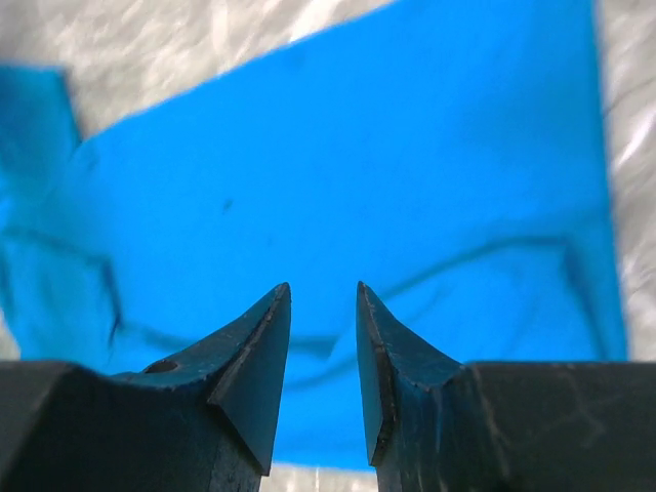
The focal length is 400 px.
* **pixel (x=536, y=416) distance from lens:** 1.2 inches
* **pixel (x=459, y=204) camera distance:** 9.4 inches
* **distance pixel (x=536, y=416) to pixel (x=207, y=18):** 12.6 inches
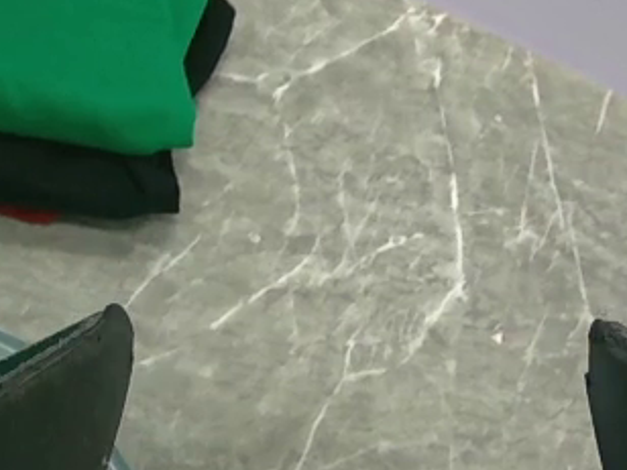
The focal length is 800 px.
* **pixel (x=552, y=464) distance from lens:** 19.6 inches
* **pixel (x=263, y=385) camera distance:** 17.7 inches
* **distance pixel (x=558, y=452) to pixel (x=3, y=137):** 14.8 inches
